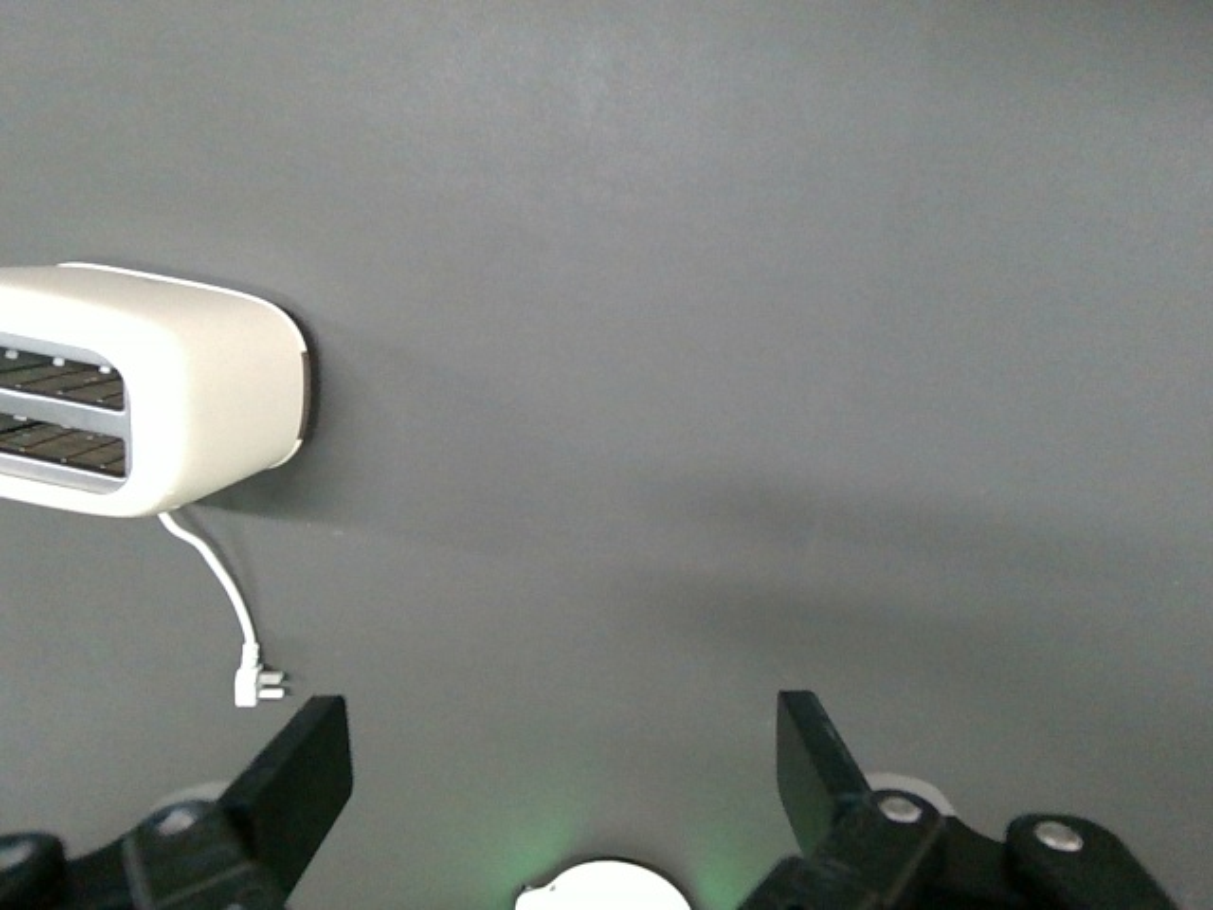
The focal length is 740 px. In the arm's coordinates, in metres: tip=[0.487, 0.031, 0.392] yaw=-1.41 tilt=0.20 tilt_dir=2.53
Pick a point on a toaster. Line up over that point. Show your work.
Toaster: at (143, 387)
Where the gripper would land: (672, 424)
Offset right in the picture ~ -0.290 m
Offset up in the picture ~ 0.051 m
Picture right, in the arm's axes = (cos(yaw), sin(yaw)) = (cos(-1.41), sin(-1.41)) = (0.160, -0.987)
Picture up, in the arm's axes = (-sin(yaw), cos(yaw)) = (0.987, 0.160)
Move = offset right * picture right + offset up * picture up = -0.290 * (0.160, -0.987) + 0.051 * (0.987, 0.160) = (0.004, 0.294) m
Goal = tip + move = (0.487, 0.031) + (0.004, 0.294) = (0.491, 0.325) m
Length of the move = sqrt(0.004**2 + 0.294**2) = 0.294 m
Lined up already (within 0.02 m)? 0.294 >= 0.02, so no
